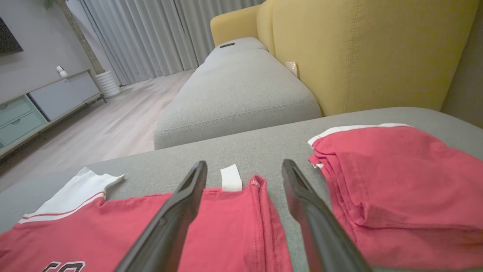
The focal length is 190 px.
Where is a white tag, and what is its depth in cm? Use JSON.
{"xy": [231, 177], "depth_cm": 26.2}
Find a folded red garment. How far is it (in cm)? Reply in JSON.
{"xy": [396, 181], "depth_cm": 16.9}
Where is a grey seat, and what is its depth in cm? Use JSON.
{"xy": [234, 94], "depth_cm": 63.0}
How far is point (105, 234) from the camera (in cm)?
22.0
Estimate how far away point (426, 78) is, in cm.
43.8
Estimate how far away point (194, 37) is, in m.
3.208
